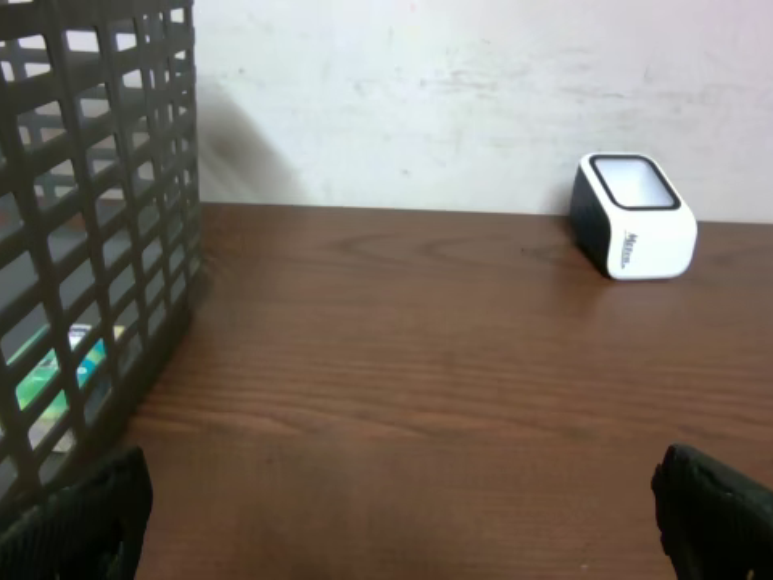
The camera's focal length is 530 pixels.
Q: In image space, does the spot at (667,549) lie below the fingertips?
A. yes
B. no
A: A
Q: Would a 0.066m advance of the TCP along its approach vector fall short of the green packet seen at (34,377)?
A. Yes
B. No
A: A
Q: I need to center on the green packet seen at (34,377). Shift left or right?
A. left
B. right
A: A
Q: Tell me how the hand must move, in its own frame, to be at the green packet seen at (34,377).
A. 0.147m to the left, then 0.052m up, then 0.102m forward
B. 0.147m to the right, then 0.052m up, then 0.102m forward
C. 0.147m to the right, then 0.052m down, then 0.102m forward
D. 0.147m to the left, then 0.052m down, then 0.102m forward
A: D
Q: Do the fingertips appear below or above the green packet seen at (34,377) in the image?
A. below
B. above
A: A
